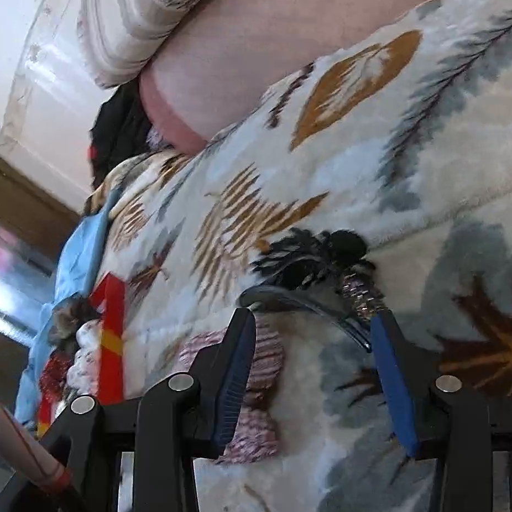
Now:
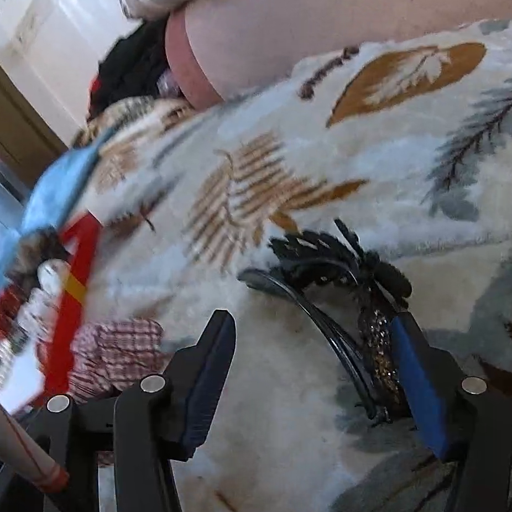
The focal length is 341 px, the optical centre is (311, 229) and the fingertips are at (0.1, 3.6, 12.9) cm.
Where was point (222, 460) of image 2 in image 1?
[245, 456]
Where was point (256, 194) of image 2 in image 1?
[242, 226]
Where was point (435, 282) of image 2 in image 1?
[390, 272]
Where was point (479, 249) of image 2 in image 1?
[424, 233]
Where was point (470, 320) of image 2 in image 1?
[421, 301]
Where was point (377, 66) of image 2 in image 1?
[329, 79]
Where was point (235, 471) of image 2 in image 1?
[255, 464]
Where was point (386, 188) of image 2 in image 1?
[342, 197]
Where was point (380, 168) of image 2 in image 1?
[336, 179]
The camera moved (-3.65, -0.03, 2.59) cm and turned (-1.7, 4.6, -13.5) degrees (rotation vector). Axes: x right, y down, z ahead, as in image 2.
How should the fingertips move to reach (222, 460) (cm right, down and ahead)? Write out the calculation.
Match in image 1: (245, 456)
Lens distortion: too large to triangulate
Depth by eye ≈ 13.2 cm
Right of the camera ≈ -4.3 cm
Down from the camera ≈ 11.1 cm
Offset = (right, down, depth) − fingertips = (-4.3, 11.1, 13.2) − (0.1, 3.6, 12.9) = (-4.4, 7.5, 0.3) cm
Would the fingertips close on that exact spot? no
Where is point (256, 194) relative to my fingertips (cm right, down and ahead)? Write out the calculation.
Match in image 1: (242, 226)
Lens distortion: small
Corrected for the turn = (242, 226) rotated by (1.7, -4.6, 13.5) degrees = (217, 196)
Shift in x = 217 − 256 = -39 px
Pixels from centre = 217 − 311 = -94 px
Depth = (focal length × move right − pixels from centre × move ahead) / shift = (341 × (-3.65) − (-94) × 2.59) / (-39) = (-1244.65 − (-243.46)) / (-39) = -1001.19 / (-39) = 25.7 cm
Right of the camera = (x − centre x) × depth / focal length = (256 − 311) × 25.7 / 341 = -4.1 cm
Down from the camera = (y − centre y) × depth / focal length = (194 − 229) × 25.7 / 341 = -2.6 cm
Offset = (right, down, depth) − fingertips = (-4.1, -2.6, 25.7) − (0.1, 3.6, 12.9) = (-4.2, -6.2, 12.8) cm
Would the fingertips close on that exact spot? no
